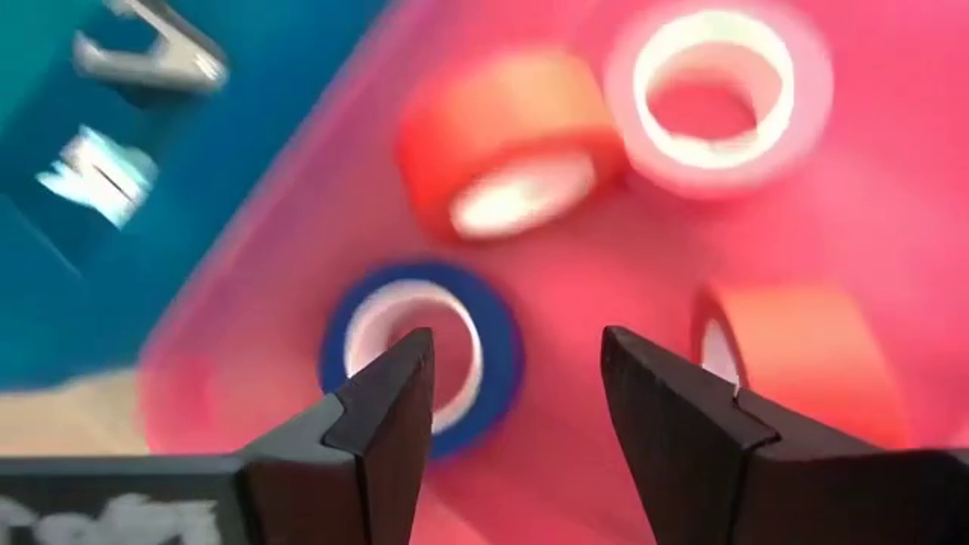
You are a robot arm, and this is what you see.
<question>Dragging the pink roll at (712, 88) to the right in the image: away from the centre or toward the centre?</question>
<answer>away from the centre</answer>
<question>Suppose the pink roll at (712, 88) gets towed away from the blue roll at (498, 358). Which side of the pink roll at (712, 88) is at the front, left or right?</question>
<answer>right</answer>
